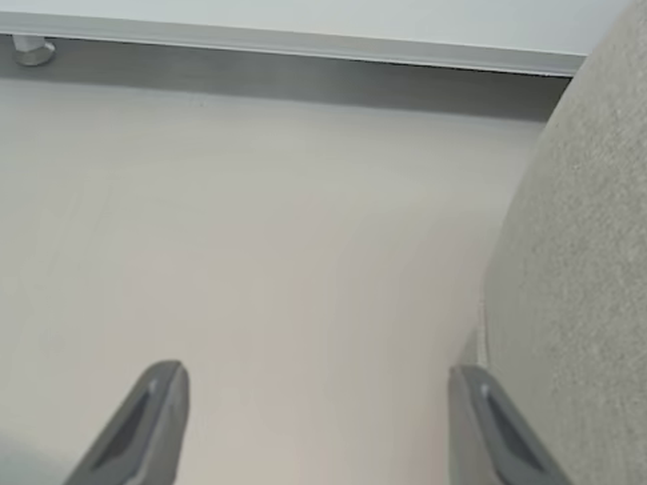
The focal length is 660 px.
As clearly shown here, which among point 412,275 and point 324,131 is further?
point 324,131

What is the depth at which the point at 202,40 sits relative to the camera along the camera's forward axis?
21.87 inches

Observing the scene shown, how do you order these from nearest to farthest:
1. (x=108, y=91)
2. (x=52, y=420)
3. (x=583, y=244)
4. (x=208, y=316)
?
(x=583, y=244) → (x=52, y=420) → (x=208, y=316) → (x=108, y=91)

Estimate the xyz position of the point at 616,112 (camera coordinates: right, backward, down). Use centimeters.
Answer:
(9.2, -21.5, -4.0)

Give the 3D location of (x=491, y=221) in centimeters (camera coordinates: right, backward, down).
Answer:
(13.2, -52.6, -1.5)

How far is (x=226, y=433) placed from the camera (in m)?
0.400

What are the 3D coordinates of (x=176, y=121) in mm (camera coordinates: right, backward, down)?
(-129, -587, -105)

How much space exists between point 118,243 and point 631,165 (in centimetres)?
38.9

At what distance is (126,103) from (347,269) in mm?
269

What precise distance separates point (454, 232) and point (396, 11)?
0.175m

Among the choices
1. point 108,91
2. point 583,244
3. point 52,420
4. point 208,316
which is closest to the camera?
point 583,244

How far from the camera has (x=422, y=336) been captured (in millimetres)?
454

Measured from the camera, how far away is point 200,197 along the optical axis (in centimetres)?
52.9

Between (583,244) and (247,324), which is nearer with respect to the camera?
(583,244)

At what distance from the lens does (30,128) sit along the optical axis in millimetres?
575

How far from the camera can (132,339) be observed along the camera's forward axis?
44.2 centimetres

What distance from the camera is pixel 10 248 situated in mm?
488

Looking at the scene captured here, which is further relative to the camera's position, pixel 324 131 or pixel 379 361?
pixel 324 131

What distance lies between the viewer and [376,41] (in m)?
0.546

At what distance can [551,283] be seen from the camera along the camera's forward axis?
0.773 feet

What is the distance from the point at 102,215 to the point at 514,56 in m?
0.351

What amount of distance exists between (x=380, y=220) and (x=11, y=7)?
0.345 meters

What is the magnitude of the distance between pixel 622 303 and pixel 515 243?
0.109 metres
